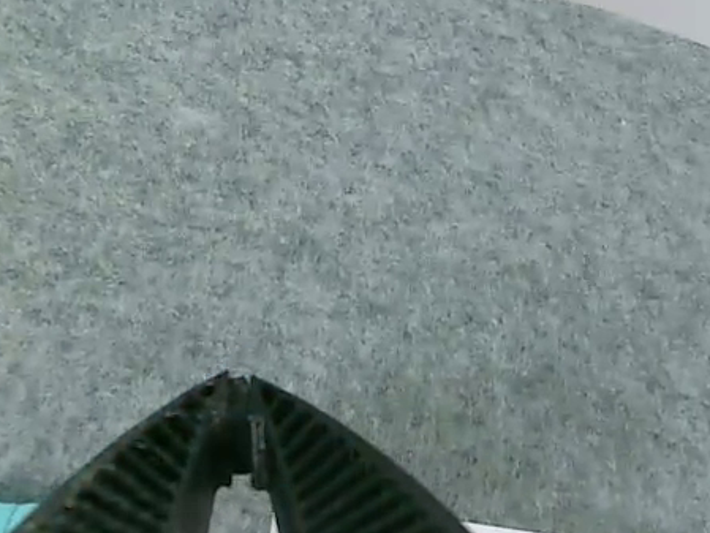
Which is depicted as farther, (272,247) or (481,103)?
(481,103)

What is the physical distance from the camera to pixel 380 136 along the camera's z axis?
0.258m

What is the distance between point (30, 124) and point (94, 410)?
9.4 centimetres

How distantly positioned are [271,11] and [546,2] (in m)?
0.121

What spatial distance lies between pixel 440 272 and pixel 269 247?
58mm

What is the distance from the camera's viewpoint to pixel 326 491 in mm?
103

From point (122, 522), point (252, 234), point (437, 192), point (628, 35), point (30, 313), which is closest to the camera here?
point (122, 522)

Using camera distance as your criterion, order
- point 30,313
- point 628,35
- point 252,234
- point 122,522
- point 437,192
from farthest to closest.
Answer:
point 628,35 > point 437,192 > point 252,234 > point 30,313 > point 122,522

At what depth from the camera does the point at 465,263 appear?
24.6 centimetres

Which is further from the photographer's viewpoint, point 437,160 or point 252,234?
point 437,160

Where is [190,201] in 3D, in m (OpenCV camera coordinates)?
(-0.052, -0.021, 0.225)

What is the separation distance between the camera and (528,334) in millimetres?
242

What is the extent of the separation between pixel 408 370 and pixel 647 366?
0.283ft

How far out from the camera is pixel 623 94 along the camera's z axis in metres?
0.305

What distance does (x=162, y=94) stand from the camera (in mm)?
239

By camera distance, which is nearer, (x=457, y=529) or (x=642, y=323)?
(x=457, y=529)

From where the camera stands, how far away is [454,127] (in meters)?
0.270

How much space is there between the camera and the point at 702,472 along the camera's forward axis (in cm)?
23.9

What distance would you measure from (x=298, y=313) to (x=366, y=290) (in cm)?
2.5

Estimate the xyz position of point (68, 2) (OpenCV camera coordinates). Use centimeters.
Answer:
(-9.7, -9.0, 24.3)

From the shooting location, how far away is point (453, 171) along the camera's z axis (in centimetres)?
26.1

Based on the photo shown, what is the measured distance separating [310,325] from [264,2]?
0.126m

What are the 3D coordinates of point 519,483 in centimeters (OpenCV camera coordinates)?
(4.9, 6.5, 21.9)
